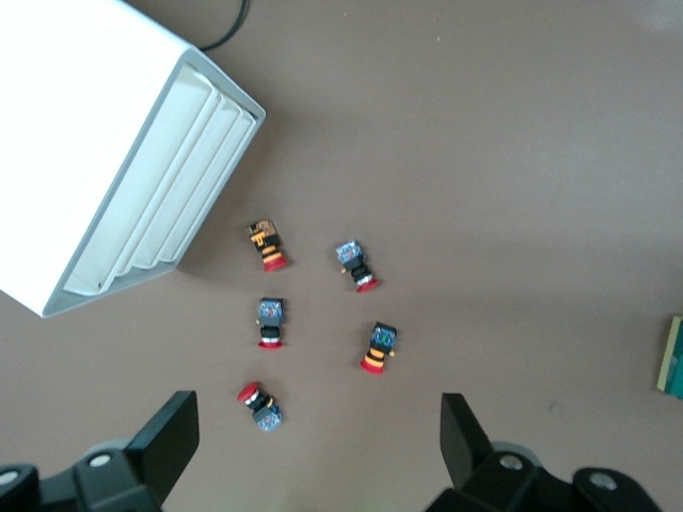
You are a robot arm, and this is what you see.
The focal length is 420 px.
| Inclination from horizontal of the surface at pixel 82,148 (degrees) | 1 degree |
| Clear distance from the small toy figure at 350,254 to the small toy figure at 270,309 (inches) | 4.1 inches |
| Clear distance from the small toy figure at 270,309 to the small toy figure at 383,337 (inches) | 5.1 inches |
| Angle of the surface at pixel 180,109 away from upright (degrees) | 17 degrees |
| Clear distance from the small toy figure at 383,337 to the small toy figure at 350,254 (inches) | 2.2 inches |
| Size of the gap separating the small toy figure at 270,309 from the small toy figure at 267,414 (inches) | 2.7 inches |
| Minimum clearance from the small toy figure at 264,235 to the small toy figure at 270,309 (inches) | 1.8 inches |
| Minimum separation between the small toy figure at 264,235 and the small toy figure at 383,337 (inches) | 6.6 inches |
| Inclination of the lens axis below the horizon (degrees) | 82 degrees |
